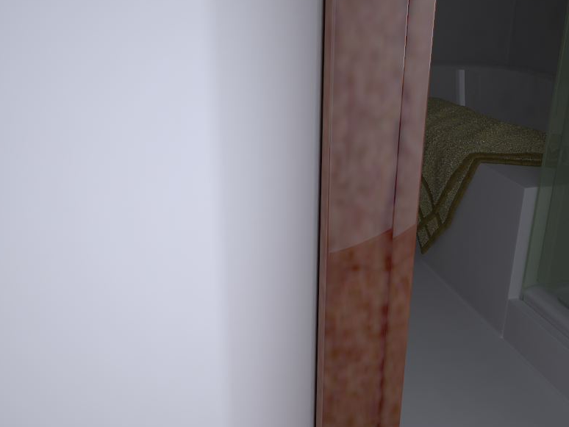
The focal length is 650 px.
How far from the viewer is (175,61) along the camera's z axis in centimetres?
50

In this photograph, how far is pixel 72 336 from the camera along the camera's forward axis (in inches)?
21.9

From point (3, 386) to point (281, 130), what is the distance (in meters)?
0.33

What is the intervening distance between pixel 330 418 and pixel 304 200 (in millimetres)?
203

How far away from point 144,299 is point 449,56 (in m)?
3.16

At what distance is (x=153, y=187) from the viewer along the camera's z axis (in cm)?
53

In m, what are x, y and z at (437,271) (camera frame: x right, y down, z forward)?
(0.52, 0.20, 2.21)

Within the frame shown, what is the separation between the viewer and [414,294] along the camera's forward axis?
6.87 feet

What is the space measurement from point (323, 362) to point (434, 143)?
1625 mm

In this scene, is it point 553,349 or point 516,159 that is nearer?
point 553,349

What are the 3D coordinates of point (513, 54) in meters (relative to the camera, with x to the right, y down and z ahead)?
(1.20, -0.83, 3.46)

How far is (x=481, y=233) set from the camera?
192cm

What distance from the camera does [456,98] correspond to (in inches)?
129

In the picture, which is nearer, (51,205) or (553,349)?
(51,205)

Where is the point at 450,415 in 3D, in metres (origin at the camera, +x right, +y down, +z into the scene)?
(0.39, 0.48, 1.54)

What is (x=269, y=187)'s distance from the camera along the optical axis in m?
0.55

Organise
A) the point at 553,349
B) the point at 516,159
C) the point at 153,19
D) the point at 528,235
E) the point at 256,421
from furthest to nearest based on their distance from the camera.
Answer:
the point at 516,159, the point at 528,235, the point at 553,349, the point at 256,421, the point at 153,19

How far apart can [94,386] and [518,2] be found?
3.35 m

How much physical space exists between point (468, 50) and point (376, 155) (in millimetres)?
3168

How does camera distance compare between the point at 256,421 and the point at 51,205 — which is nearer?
the point at 51,205

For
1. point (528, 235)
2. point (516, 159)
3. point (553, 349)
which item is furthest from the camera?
point (516, 159)

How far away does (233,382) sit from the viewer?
62 cm

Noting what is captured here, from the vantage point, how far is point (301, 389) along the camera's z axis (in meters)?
0.64
